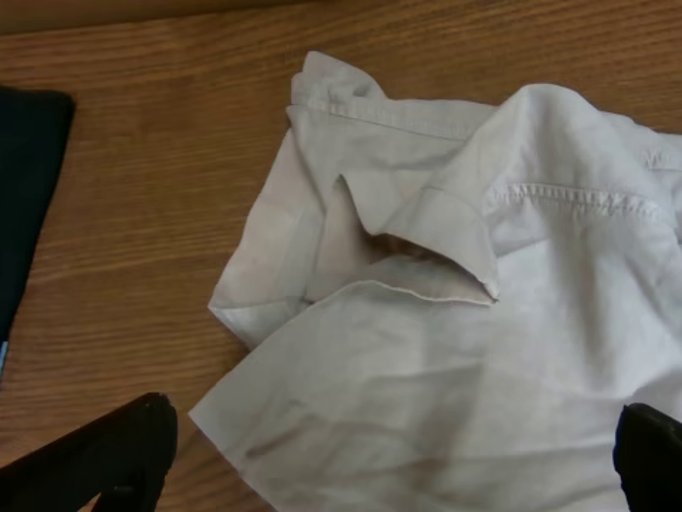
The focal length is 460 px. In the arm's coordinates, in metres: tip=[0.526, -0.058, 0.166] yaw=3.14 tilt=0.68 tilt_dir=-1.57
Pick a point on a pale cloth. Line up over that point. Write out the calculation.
Pale cloth: at (377, 329)
Where the gripper would land: (398, 384)
Offset right in the picture ≈ -0.011 m
Offset up in the picture ≈ 0.028 m
Picture right, in the arm's axes = (cos(yaw), sin(yaw)) = (cos(3.14), sin(3.14)) = (-1.000, 0.002)
Picture up, in the arm's axes = (-sin(yaw), cos(yaw)) = (-0.002, -1.000)
Move = offset right × picture right + offset up × picture up = -0.011 × (-1.000, 0.002) + 0.028 × (-0.002, -1.000) = (0.011, -0.028) m
Target = tip + move = (0.526, -0.058) + (0.011, -0.028) = (0.537, -0.086) m
Length of the move = √(0.011² + (-0.028)²) = 0.030 m
Lined up to begin with (within 0.02 m)? 0.030 ≥ 0.02, so no
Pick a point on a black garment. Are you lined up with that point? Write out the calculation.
Black garment: at (4, 123)
Where the gripper would land: (398, 384)
Offset right in the picture ≈ -0.244 m
Offset up in the picture ≈ 0.154 m
Picture right, in the arm's axes = (cos(yaw), sin(yaw)) = (cos(3.14), sin(3.14)) = (-1.000, 0.002)
Picture up, in the arm's axes = (-sin(yaw), cos(yaw)) = (-0.002, -1.000)
Move = offset right × picture right + offset up × picture up = -0.244 × (-1.000, 0.002) + 0.154 × (-0.002, -1.000) = (0.244, -0.154) m
Target = tip + move = (0.526, -0.058) + (0.244, -0.154) = (0.770, -0.212) m
Length of the move = √(0.244² + (-0.154)²) = 0.289 m
Lined up (within 0.02 m)? 0.289 ≥ 0.02, so no
